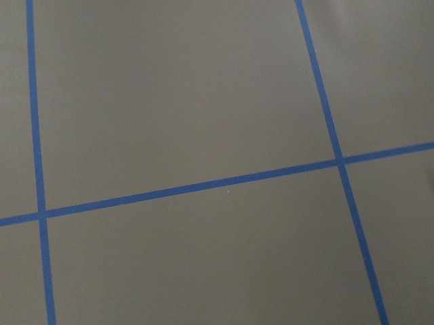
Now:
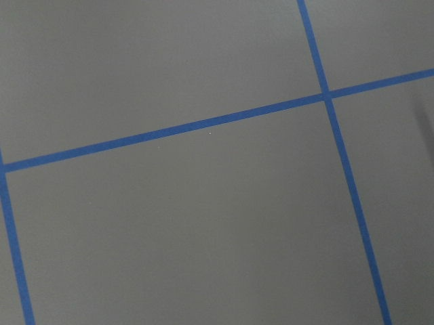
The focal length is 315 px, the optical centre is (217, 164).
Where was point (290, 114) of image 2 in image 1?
[304, 177]
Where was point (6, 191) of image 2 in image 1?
[46, 235]
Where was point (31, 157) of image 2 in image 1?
[70, 205]
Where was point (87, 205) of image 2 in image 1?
[114, 252]
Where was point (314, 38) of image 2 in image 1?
[329, 107]
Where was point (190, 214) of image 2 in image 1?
[206, 267]
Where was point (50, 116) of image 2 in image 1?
[89, 170]
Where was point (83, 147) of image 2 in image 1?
[114, 198]
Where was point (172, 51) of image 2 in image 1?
[199, 117]
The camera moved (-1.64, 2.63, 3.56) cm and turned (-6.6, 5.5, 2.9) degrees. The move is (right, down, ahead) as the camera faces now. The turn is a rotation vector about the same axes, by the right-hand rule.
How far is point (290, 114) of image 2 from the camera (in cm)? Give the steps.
In image 1: (304, 177)
Lens distortion: small
Without the rotation = (304, 177) rotated by (6.6, -5.5, -2.9) degrees = (272, 137)
Disparity in y = 137 − 114 = 23 px
Pixels from centre = 137 − 164 = -27 px
Depth = (focal length × move down − pixels from centre × move ahead) / disparity = (315 × 2.63 − (-27) × 3.56) / 23 = (828.45 − (-96.12)) / 23 = 924.57 / 23 = 40.2 cm
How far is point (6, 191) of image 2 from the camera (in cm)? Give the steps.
In image 1: (46, 235)
Lens distortion: small
Without the rotation = (46, 235) rotated by (6.6, -5.5, -2.9) degrees = (12, 210)
Disparity in y = 210 − 191 = 19 px
Pixels from centre = 210 − 164 = 46 px
Depth = (focal length × move down − pixels from centre × move ahead) / disparity = (315 × 2.63 − 46 × 3.56) / 19 = (828.45 − 163.76) / 19 = 664.69 / 19 = 35.0 cm
